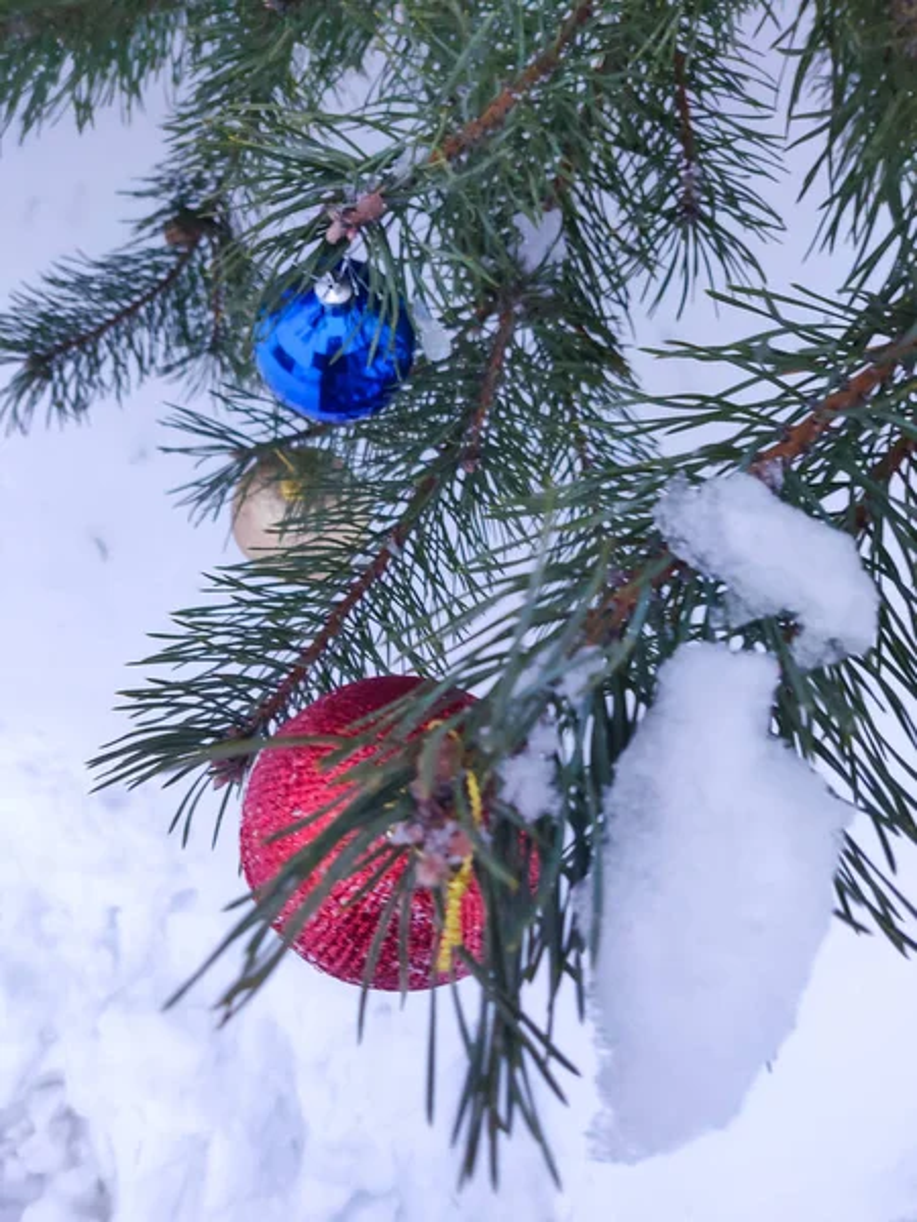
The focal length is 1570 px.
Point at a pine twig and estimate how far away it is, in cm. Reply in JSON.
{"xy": [369, 571], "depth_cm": 52.0}
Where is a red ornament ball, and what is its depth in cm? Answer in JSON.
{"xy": [314, 791], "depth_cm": 41.6}
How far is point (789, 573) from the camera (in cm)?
36.7
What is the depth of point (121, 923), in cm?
93.5
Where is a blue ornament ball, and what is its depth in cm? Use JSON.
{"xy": [335, 349], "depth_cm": 51.1}
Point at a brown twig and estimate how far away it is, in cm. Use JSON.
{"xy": [119, 314], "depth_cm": 73.5}
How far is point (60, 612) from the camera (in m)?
0.975
